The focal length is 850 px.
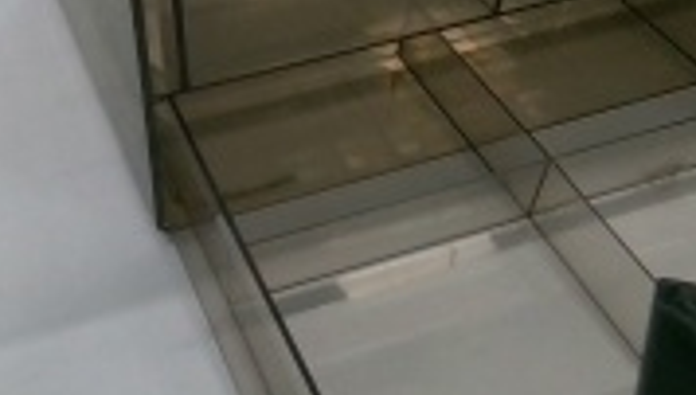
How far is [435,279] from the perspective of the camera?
19.4cm

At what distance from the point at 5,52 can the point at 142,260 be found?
0.315ft

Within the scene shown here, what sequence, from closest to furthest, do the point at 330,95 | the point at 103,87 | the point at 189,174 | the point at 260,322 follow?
the point at 260,322 → the point at 189,174 → the point at 103,87 → the point at 330,95

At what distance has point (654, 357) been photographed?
3.48 inches

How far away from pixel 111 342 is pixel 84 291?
0.016 meters

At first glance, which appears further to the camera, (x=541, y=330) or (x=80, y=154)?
(x=80, y=154)

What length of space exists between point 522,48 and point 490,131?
0.125ft

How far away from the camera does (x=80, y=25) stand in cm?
22.6

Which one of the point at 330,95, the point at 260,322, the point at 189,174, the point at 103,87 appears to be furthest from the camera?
the point at 330,95

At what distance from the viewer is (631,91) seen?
0.804 ft

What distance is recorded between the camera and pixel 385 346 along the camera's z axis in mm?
179

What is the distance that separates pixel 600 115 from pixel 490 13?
5.6 centimetres

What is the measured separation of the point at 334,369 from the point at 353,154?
0.065 meters

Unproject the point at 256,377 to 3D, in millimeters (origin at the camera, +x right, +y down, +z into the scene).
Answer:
(-19, 36, 168)

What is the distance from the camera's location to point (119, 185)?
0.207 metres

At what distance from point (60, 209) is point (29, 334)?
3.8 centimetres

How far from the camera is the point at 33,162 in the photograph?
0.211 metres

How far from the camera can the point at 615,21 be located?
268 mm

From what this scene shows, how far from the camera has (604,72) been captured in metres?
0.251

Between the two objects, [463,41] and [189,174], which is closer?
[189,174]

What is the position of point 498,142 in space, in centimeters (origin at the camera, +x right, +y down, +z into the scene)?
(3.6, -1.3, 22.7)

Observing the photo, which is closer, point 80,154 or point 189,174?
point 189,174

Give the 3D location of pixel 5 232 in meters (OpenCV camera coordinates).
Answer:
(-0.082, 0.008, 0.193)
